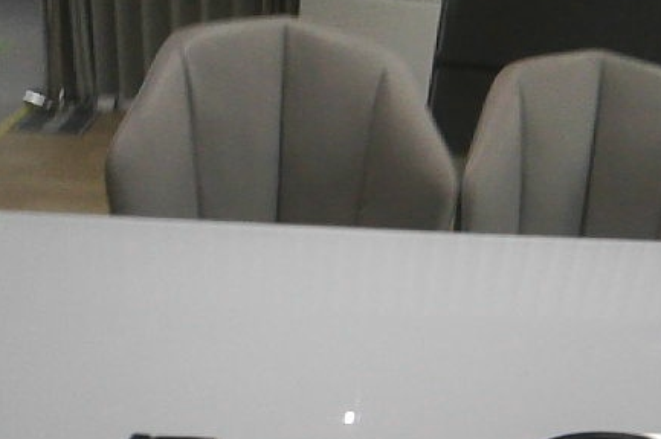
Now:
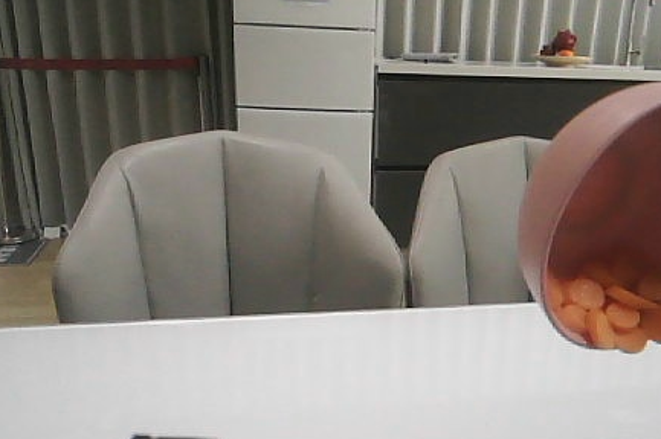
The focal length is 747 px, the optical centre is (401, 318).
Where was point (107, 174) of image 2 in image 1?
[166, 56]
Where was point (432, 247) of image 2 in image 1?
[489, 166]
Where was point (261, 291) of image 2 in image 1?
[310, 195]
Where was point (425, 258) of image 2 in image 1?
[480, 177]
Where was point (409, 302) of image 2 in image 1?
[458, 222]
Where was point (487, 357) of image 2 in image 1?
[534, 293]
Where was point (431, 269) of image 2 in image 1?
[484, 189]
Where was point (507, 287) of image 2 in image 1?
[562, 214]
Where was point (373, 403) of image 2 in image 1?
[413, 331]
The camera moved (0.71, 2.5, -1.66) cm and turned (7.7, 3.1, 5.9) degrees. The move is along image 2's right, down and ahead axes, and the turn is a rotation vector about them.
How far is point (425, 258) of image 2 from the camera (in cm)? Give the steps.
Same point in image 1: (480, 177)
Lens distortion: small
Corrected for the turn = (480, 177) rotated by (-7.7, -3.1, -5.9) degrees = (429, 274)
Shift in y = 274 - 258 = 16 px
Pixels from centre = 274 - 318 = -44 px
Depth = (focal length · move down - pixels from centre · move ahead) / shift = (747 · 2.5 - (-44) · (-1.66)) / 16 = (1867.5 - 73.04) / 16 = 1794.46 / 16 = 112.2 cm
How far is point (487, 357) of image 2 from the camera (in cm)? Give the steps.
Same point in image 1: (534, 293)
Lens distortion: small
Corrected for the turn = (534, 293) rotated by (-7.7, -3.1, -5.9) degrees = (495, 382)
Shift in y = 382 - 357 = 25 px
Pixels from centre = 382 - 318 = 64 px
Depth = (focal length · move down - pixels from centre · move ahead) / shift = (747 · 2.5 - 64 · (-1.66)) / 25 = (1867.5 - (-106.24)) / 25 = 1973.74 / 25 = 78.9 cm
